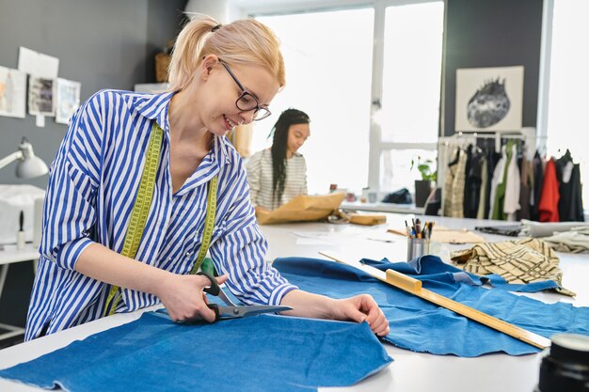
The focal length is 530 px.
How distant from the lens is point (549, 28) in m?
5.29

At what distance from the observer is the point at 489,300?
1284 millimetres

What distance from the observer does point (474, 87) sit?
17.9 feet

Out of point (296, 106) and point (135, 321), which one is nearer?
point (135, 321)

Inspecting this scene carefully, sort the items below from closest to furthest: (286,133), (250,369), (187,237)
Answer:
1. (250,369)
2. (187,237)
3. (286,133)

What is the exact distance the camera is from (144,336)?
0.91 metres

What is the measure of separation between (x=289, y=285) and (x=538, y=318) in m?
0.54

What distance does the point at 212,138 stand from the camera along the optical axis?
1294 mm

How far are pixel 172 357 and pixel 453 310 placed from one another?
0.63 m

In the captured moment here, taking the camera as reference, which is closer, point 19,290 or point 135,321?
point 135,321

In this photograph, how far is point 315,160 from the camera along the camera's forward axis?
629cm

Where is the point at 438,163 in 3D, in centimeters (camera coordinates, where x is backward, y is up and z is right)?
(-547, 34, 149)

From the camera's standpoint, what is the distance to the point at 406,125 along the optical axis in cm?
587

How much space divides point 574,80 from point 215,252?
515 centimetres

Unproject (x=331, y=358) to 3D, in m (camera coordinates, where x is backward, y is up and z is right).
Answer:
(-0.83, -0.25, 0.06)

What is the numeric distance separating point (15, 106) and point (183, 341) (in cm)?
375

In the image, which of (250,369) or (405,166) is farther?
(405,166)

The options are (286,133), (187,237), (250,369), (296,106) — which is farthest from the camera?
(296,106)

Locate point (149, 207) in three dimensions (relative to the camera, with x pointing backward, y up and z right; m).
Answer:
(-1.12, -0.02, -0.31)

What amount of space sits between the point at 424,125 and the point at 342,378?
5.29 metres

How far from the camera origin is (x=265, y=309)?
3.44 ft

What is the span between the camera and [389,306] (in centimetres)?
119

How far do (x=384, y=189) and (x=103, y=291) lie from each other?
5.11m
